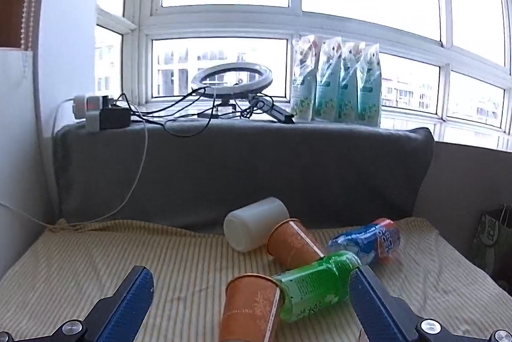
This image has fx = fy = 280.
- Suppose the brown paper cup at (250, 317) and the white cup at (247, 227) were shifted, keeping their distances from the camera, so it looked straight through both. Which would be in front, the white cup at (247, 227) or the brown paper cup at (250, 317)?
- the brown paper cup
- If the items were listed from top to bottom as they appear in the image, would the brown paper cup at (250, 317) come before the white cup at (247, 227)?
- no
